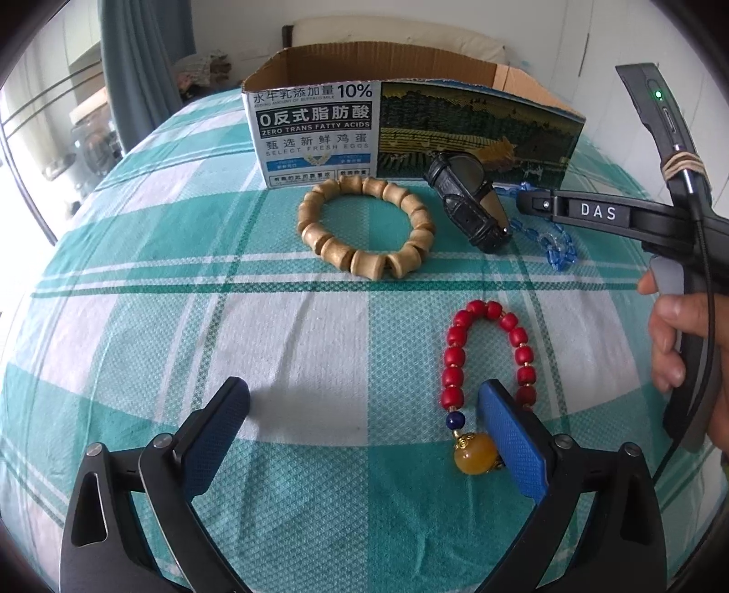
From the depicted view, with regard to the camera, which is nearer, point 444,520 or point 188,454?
point 188,454

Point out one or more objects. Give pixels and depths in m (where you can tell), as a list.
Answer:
- red bead bracelet [488, 361]
- bedspread [137, 297]: 0.137 m

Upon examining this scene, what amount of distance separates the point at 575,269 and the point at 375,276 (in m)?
0.14

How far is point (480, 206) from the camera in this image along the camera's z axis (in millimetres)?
144

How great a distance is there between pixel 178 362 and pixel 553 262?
0.23 meters

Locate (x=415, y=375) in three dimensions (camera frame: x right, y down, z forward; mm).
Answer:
(23, 31, 118)

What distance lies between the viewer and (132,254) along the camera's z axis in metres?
0.16

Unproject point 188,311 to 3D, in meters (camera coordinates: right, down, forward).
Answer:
(-0.094, 0.005, 0.133)

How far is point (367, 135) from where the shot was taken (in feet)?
0.55

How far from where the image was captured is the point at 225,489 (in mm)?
86

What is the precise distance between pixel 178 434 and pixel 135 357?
8.4 centimetres

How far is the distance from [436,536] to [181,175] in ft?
1.09

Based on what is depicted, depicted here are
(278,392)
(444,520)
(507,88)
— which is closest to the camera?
(444,520)

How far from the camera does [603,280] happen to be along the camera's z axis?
0.15 meters

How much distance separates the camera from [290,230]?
167 millimetres

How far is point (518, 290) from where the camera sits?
14.4cm

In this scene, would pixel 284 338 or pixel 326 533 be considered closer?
pixel 326 533

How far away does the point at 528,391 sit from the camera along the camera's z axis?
0.344 feet
